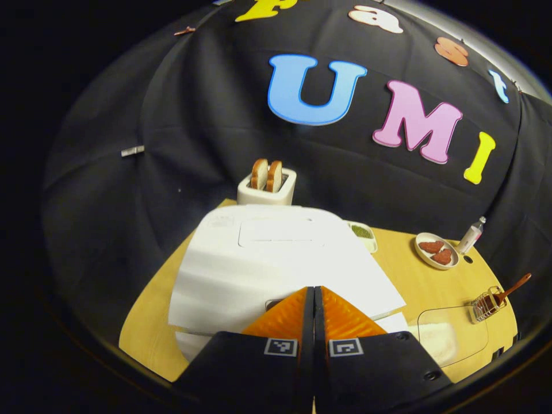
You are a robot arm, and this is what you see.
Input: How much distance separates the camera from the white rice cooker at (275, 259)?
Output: 19.6 cm
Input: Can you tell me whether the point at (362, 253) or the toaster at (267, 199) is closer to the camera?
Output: The point at (362, 253)
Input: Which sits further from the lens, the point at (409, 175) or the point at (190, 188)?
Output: The point at (190, 188)
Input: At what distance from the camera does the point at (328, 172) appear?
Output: 61.9 cm
